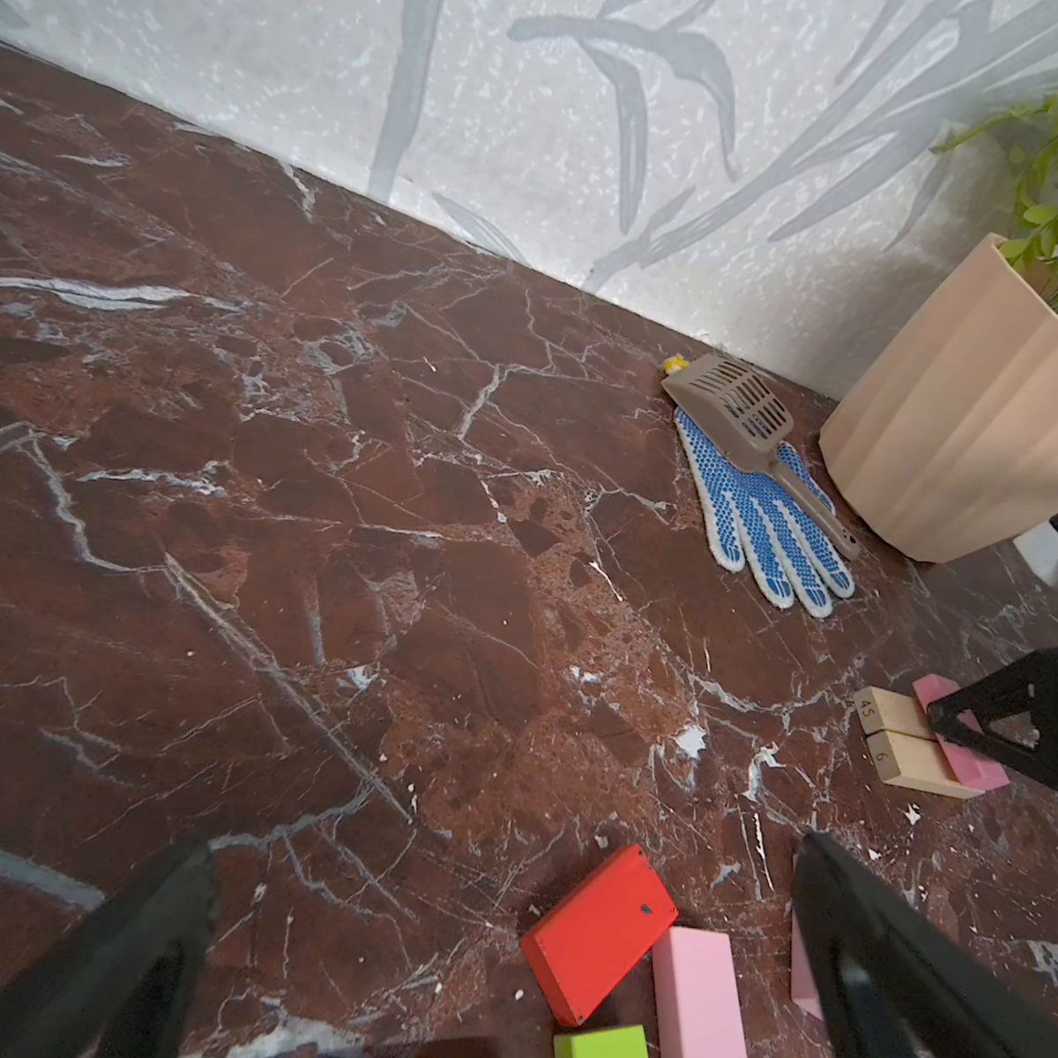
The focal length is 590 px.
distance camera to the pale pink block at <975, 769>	34.8 cm
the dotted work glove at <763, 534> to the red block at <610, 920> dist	28.2 cm
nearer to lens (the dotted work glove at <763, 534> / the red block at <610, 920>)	the red block
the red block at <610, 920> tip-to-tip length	6.1 cm
